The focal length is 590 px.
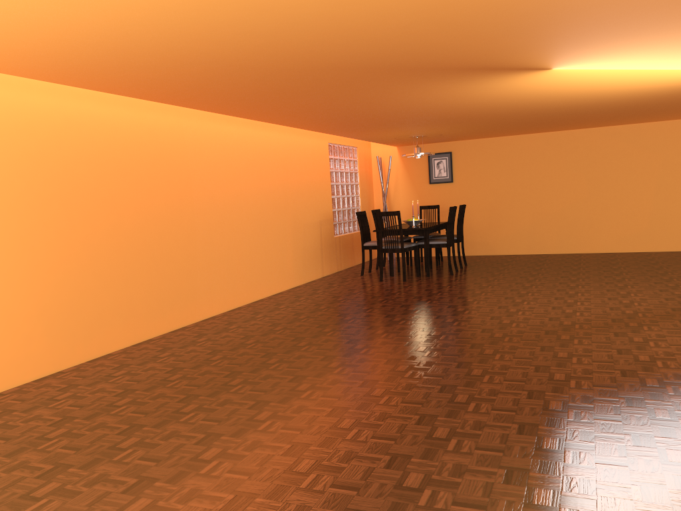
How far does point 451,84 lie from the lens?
13.4ft

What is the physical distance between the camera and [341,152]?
8203 mm

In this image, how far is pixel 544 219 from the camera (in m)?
8.40

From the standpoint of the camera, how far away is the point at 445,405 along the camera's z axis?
8.94 ft

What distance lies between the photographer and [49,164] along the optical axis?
12.2 ft

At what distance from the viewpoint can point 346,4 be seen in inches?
88.4

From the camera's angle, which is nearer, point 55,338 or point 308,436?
point 308,436

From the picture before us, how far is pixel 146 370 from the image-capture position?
11.9ft

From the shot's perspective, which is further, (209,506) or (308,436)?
(308,436)

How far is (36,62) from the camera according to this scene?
2.81 meters

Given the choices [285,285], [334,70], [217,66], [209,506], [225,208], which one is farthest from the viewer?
[285,285]

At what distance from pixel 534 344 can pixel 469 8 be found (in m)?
2.13

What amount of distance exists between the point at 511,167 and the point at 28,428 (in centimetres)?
724

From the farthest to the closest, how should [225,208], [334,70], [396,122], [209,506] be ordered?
[396,122] > [225,208] > [334,70] > [209,506]

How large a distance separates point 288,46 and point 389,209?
6.55m

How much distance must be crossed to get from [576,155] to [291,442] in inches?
276

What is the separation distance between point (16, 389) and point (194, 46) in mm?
2232

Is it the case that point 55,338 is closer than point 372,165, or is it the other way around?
point 55,338

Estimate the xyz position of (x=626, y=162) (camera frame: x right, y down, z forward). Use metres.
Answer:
(3.83, -1.25, 7.92)

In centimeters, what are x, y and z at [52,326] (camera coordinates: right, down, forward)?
(-182, 45, 372)

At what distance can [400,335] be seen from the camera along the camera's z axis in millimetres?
4129

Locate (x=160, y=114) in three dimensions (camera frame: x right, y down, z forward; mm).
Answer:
(-1434, -1122, 4703)

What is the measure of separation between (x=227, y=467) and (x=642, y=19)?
267 cm
